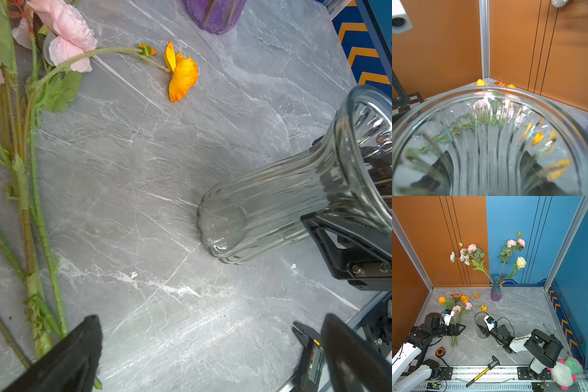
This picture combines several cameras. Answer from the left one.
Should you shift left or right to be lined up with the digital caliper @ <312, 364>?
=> right
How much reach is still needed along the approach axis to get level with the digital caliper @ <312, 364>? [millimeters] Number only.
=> 126
